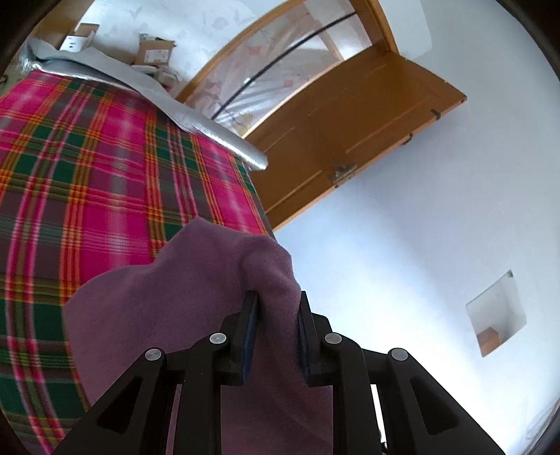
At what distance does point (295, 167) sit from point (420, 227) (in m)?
0.918

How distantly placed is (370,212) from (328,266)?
1.519ft

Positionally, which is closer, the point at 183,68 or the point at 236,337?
the point at 236,337

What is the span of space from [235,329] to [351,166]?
1.259 m

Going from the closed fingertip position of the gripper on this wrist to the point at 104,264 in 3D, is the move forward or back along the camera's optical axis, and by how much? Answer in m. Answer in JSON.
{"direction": "forward", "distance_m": 0.062}

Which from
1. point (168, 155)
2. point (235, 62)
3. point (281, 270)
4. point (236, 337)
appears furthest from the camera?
point (235, 62)

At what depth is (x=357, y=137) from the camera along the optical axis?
3.843ft

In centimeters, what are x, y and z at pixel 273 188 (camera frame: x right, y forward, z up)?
(-3.7, 149.9, 36.7)

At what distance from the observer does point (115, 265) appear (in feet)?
0.670

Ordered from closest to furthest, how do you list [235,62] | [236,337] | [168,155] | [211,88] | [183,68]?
[236,337] < [168,155] < [183,68] < [235,62] < [211,88]

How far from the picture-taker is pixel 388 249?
122.5cm

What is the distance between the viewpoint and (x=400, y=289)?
1.151 meters

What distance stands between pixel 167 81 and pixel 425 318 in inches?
77.90

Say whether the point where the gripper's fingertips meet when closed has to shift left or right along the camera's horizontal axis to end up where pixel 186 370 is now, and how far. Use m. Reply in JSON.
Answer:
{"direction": "left", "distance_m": 0.032}

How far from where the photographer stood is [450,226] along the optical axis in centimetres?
100.2

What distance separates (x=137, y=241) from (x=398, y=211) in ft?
4.469

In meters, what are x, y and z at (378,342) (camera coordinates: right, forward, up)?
(0.641, 1.176, -0.660)

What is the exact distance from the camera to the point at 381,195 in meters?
1.281

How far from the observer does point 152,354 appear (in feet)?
0.211

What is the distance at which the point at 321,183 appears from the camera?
1.268 meters

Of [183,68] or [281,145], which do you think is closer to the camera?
[183,68]

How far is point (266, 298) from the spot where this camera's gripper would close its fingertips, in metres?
0.022

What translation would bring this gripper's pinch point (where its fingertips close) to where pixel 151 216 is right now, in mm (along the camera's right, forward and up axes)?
(-194, 157, 70)

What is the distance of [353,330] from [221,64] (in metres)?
2.104

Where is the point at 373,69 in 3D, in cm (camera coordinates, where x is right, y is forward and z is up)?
(73.8, 117.0, 133.2)

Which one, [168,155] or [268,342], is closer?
[268,342]

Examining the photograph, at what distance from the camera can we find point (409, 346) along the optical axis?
3.456ft
